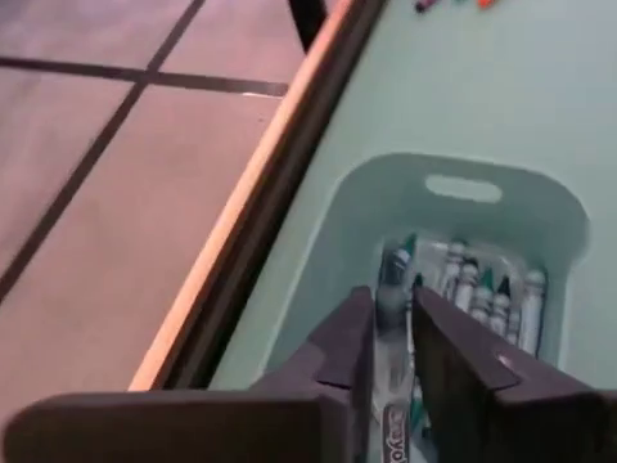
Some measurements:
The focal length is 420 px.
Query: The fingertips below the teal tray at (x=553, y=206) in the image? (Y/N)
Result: Y
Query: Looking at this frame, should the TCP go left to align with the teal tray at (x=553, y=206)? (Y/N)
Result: N
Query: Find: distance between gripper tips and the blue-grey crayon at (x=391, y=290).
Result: About 9.0cm
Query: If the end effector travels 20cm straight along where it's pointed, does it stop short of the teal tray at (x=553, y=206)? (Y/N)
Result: N
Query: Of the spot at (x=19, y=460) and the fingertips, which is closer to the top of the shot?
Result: The fingertips
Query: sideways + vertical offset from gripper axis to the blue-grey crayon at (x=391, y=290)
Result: 0.8cm right / 3.7cm down
